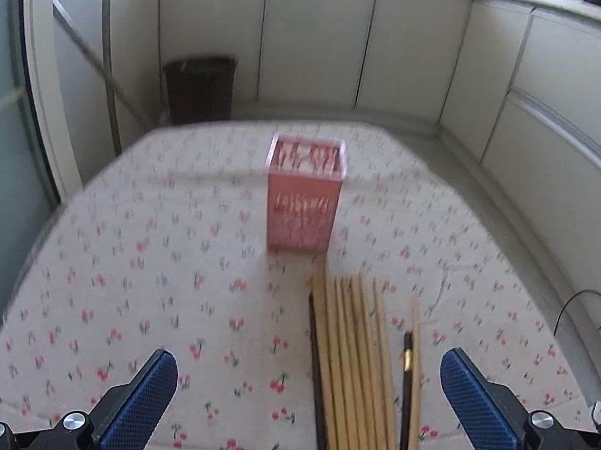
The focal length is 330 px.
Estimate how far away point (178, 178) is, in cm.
43.5
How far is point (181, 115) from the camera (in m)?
0.937
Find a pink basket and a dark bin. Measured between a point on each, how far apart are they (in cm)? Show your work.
Pink basket: at (306, 205), depth ≈ 31.6 cm
Dark bin: at (200, 84), depth ≈ 85.8 cm
Difference in the image plane ≈ 60.0 cm
Depth difference = 85.8 − 31.6 = 54.2 cm
Straight-line distance = √(difference in the image plane² + depth difference²) = √(60.0² + 54.2²) = 80.9 cm
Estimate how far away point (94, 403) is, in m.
0.205
